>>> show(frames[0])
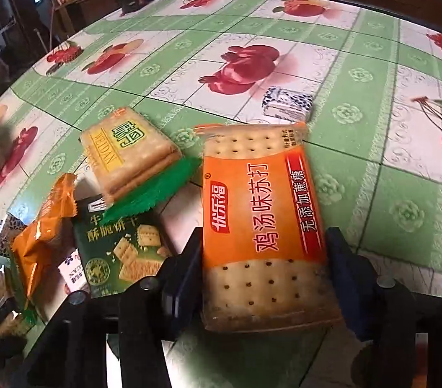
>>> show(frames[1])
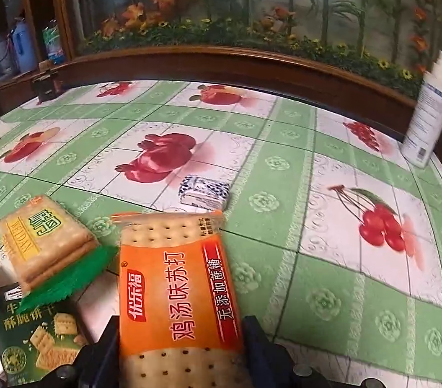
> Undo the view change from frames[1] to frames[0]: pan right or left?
right
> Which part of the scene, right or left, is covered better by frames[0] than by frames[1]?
left
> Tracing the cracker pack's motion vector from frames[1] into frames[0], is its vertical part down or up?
up
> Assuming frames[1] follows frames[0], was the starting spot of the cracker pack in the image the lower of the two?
no
